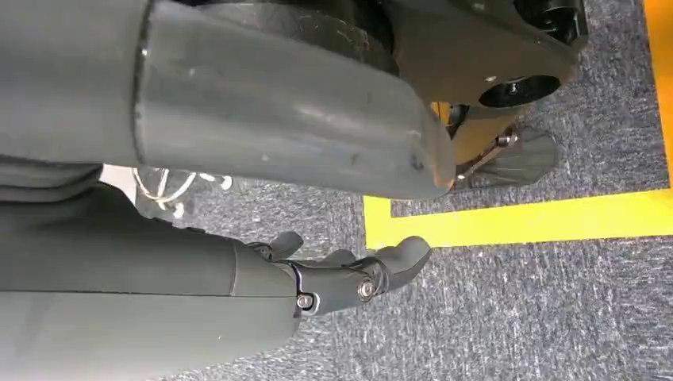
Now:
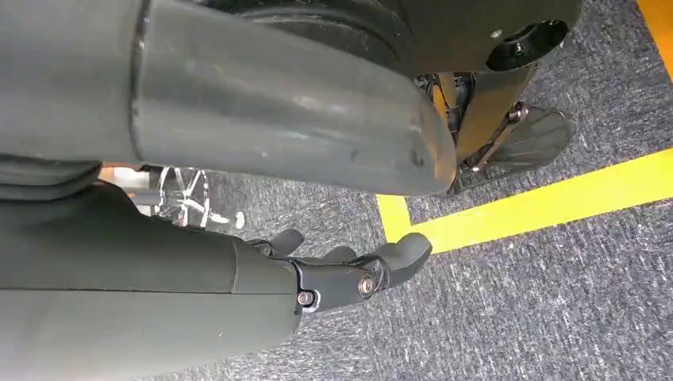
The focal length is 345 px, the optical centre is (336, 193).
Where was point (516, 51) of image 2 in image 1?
[510, 91]
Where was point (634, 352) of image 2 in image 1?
[568, 369]
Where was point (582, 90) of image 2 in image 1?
[577, 118]
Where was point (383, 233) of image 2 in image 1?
[363, 220]
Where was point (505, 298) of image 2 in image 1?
[465, 301]
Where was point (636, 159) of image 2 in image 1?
[611, 195]
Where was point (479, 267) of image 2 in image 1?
[447, 269]
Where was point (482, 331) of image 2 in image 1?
[438, 327]
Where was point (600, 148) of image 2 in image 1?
[581, 178]
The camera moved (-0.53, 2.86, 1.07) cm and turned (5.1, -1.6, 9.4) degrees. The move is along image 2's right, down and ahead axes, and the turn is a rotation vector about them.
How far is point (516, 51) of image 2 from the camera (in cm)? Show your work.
In image 1: (510, 91)
Lens distortion: small
With the camera's turn undone = (510, 91) rotated by (-5.1, 1.6, -9.4) degrees = (501, 95)
Shift in y = 95 - 51 = 44 px
Pixels from centre = 95 - 193 = -98 px
Depth = (focal length × move down - pixels from centre × move ahead) / shift = (345 × 2.86 - (-98) × 1.07) / 44 = (986.7 - (-104.86)) / 44 = 1091.56 / 44 = 24.8 cm
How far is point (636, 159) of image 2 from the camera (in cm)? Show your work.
In image 1: (611, 195)
Lens distortion: small
With the camera's turn undone = (611, 195) rotated by (-5.1, 1.6, -9.4) degrees = (626, 179)
Shift in y = 179 - 159 = 20 px
Pixels from centre = 179 - 193 = -14 px
Depth = (focal length × move down - pixels from centre × move ahead) / shift = (345 × 2.86 - (-14) × 1.07) / 20 = (986.7 - (-14.98)) / 20 = 1001.68 / 20 = 50.1 cm
